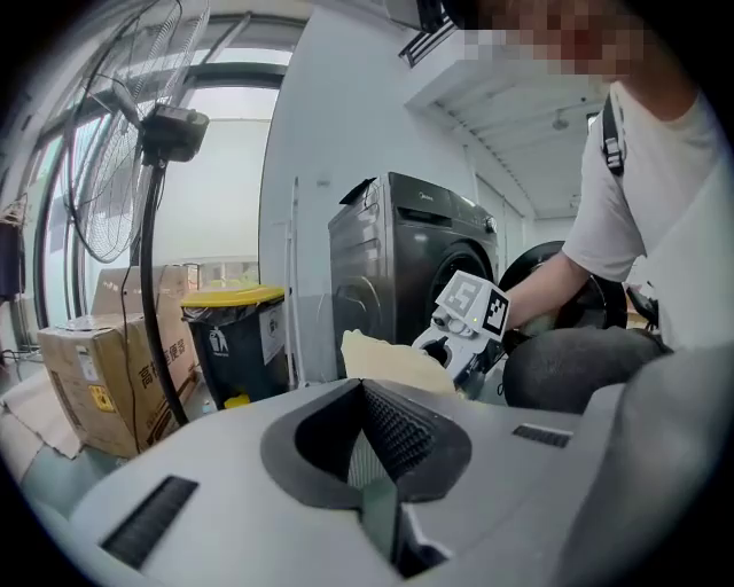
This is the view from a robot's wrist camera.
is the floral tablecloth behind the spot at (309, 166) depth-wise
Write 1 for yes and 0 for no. I don't see the floral tablecloth anywhere in the frame.
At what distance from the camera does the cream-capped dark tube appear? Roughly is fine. I don't see any cream-capped dark tube in this image.
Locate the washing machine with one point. (408, 264)
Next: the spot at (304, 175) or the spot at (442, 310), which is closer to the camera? The spot at (442, 310), it seems.
